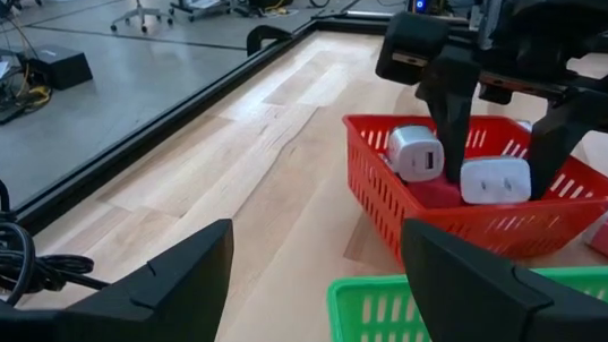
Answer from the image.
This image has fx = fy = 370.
camera depth of the surface at (344, 170) - 34.5 cm
which farther the surface at (413, 155) vs the surface at (61, 2) - the surface at (61, 2)
the surface at (130, 198) depth - 31.4 cm
farther from viewpoint the surface at (416, 247) vs the surface at (62, 224) - the surface at (62, 224)
